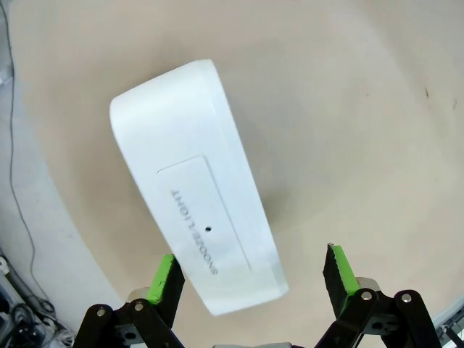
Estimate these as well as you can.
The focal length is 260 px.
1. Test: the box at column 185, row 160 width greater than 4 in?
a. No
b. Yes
a
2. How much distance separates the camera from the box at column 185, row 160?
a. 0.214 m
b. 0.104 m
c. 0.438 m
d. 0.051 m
b
